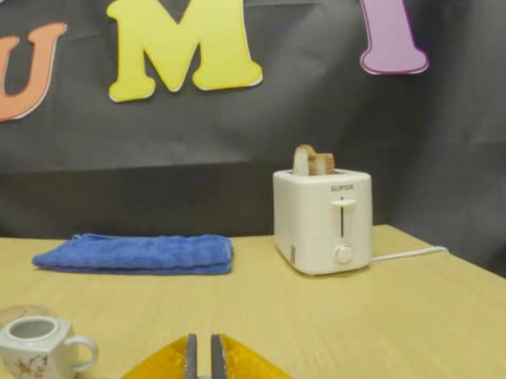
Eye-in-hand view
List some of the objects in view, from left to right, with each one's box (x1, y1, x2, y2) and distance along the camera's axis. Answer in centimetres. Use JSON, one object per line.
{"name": "blue towel", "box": [33, 234, 232, 275], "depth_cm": 60.8}
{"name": "white toaster", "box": [273, 165, 373, 275], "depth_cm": 48.0}

